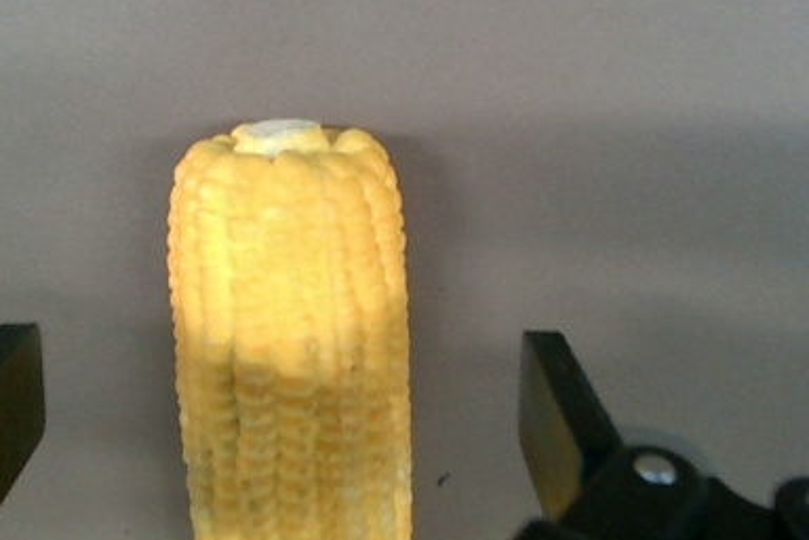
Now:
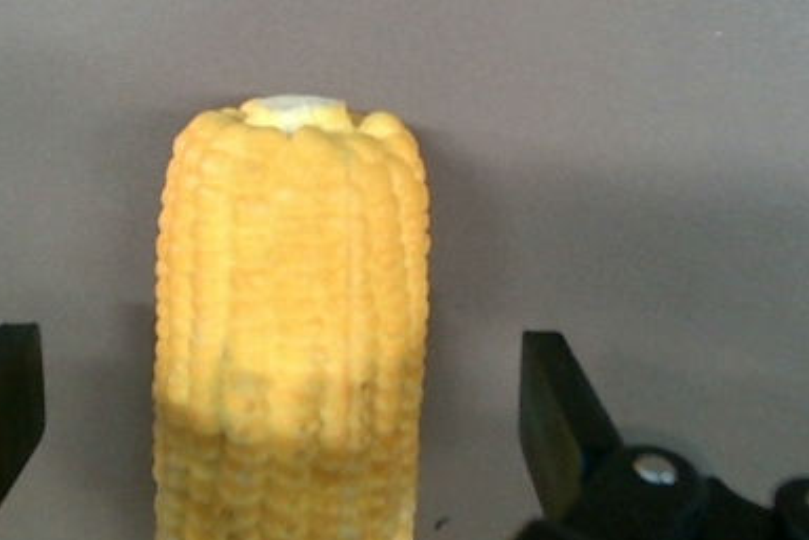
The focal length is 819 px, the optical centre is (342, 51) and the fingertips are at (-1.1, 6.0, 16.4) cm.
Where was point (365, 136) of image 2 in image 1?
[338, 153]
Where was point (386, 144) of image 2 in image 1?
[357, 159]
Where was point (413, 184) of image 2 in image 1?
[384, 191]
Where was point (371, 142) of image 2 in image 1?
[343, 159]
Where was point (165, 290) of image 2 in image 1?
[178, 300]
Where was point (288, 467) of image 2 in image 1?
[294, 442]
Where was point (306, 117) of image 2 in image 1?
[285, 141]
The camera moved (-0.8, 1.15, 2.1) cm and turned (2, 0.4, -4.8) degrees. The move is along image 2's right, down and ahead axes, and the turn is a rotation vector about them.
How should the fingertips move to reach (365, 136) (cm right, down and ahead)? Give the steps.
In image 1: (338, 153)
Lens distortion: small
With the camera's turn undone = (338, 153) rotated by (-2, -0.4, 4.8) degrees = (322, 181)
Disparity in y = 181 - 136 = 45 px
Pixels from centre = 181 - 51 = 130 px
Depth = (focal length * move down - pixels from centre * move ahead) / disparity = (819 * 1.15 - 130 * 2.1) / 45 = (941.85 - 273) / 45 = 668.85 / 45 = 14.9 cm
Right of the camera = (x - centre x) * depth / focal length = (365 - 342) * 14.9 / 819 = 0.4 cm
Down from the camera = (y - centre y) * depth / focal length = (136 - 51) * 14.9 / 819 = 1.5 cm
From the fingertips = (right, down, depth) - fingertips = (0.4, 1.5, 14.9) - (-1.1, 6.0, 16.4) = (1.5, -4.5, -1.5) cm
Between the fingers? no
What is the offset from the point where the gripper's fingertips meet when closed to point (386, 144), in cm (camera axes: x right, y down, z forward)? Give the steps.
In image 1: (357, 159)
Lens distortion: small
With the camera's turn undone = (357, 159) rotated by (-2, -0.4, 4.8) degrees = (341, 189)
Disparity in x = 341 - 386 = -45 px
Pixels from centre = 341 - 342 = -1 px
Depth = (focal length * move right - pixels from centre * move ahead) / disparity = (819 * (-0.8) - (-1) * 2.1) / (-45) = (-655.2 - (-2.1)) / (-45) = -653.1 / (-45) = 14.5 cm
Right of the camera = (x - centre x) * depth / focal length = (386 - 342) * 14.5 / 819 = 0.8 cm
Down from the camera = (y - centre y) * depth / focal length = (144 - 51) * 14.5 / 819 = 1.6 cm
From the fingertips = (right, down, depth) - fingertips = (0.8, 1.6, 14.5) - (-1.1, 6.0, 16.4) = (1.9, -4.4, -1.9) cm
Between the fingers? no
